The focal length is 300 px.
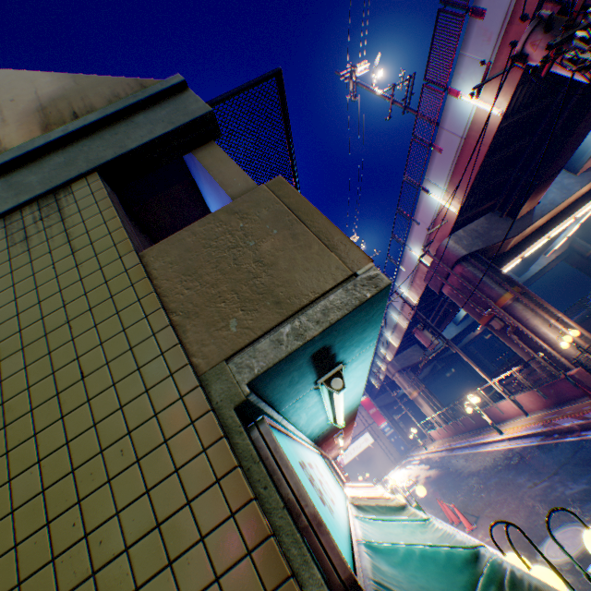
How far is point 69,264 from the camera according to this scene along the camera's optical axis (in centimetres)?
202

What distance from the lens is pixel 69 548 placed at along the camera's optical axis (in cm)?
120

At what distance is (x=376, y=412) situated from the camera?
150ft

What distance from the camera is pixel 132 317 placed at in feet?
5.67

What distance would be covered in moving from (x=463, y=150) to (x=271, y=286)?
15.3 meters

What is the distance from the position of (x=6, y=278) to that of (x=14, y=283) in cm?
10

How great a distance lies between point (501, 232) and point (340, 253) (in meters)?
18.9

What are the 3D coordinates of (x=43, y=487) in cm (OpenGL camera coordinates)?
(-113, -86, -133)

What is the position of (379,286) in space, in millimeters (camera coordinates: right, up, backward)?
(470, 49, -1662)

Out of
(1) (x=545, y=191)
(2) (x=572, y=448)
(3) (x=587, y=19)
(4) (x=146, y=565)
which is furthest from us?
(1) (x=545, y=191)

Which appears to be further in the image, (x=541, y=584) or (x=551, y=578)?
(x=551, y=578)

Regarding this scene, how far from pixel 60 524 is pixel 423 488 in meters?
10.4

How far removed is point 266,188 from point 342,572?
2169 millimetres

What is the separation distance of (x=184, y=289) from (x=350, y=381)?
1975 mm

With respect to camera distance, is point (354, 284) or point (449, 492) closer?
point (354, 284)

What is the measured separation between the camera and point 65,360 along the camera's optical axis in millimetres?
1646

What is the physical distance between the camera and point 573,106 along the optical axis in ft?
39.3

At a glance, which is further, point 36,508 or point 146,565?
point 36,508

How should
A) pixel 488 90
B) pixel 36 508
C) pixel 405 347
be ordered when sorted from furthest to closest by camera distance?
pixel 405 347, pixel 488 90, pixel 36 508

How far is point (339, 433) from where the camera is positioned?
627cm

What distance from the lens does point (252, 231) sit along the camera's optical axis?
6.57 ft

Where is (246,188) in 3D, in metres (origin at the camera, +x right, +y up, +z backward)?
(-0.42, 0.90, -2.48)

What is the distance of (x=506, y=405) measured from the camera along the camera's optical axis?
17516mm
